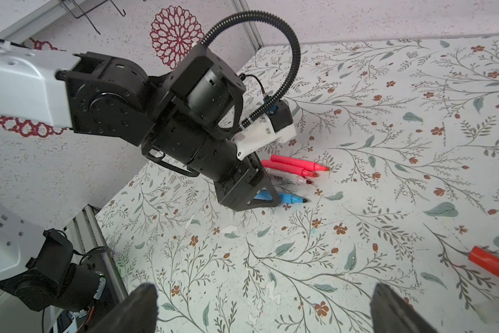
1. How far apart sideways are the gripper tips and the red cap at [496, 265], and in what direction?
0.223 meters to the right
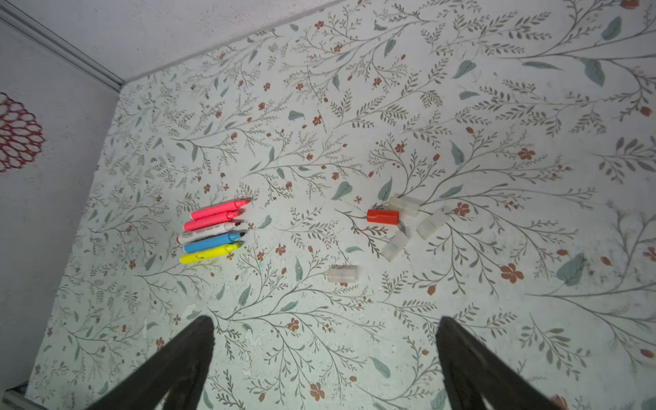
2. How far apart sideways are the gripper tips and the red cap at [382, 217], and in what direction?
0.074 meters to the right
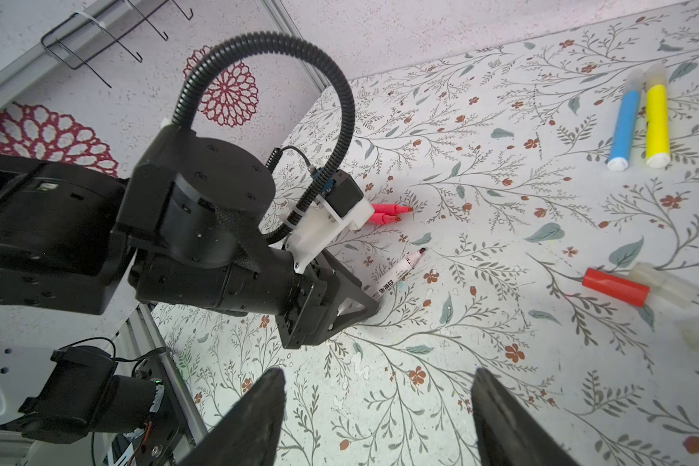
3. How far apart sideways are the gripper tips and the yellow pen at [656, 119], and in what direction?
0.274 meters to the right
